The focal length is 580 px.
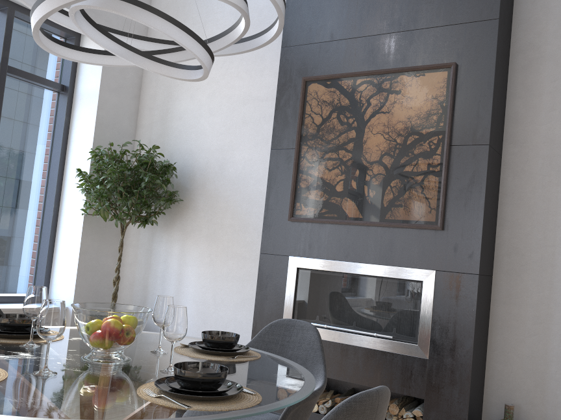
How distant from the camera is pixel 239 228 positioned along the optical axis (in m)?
4.53

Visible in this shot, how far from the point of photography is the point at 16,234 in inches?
192

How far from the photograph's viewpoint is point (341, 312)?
11.8ft

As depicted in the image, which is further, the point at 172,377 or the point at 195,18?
the point at 195,18

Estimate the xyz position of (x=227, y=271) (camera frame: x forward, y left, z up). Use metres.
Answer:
(4.54, 0.42, -0.48)

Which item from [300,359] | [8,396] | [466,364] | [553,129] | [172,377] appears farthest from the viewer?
[553,129]

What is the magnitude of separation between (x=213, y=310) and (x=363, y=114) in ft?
6.48

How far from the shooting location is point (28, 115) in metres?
4.94

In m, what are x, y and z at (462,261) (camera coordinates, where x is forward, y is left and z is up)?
(3.22, -1.03, -0.29)

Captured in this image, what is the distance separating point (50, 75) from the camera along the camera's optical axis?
5097 mm

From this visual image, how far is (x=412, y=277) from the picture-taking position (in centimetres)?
337

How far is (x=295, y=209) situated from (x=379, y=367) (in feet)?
3.81

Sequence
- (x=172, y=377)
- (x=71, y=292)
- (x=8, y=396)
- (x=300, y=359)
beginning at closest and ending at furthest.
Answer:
(x=8, y=396) < (x=172, y=377) < (x=300, y=359) < (x=71, y=292)

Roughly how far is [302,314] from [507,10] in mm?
2262

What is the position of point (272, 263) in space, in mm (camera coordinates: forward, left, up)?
(3930, 55, -366)

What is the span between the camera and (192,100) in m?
4.97

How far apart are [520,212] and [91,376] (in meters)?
2.63

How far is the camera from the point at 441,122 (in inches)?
133

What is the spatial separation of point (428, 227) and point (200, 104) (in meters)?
2.43

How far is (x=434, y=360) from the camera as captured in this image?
10.6 ft

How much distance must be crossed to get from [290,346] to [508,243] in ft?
5.03

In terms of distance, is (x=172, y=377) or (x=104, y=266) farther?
(x=104, y=266)

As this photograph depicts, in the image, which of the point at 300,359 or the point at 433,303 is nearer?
the point at 300,359
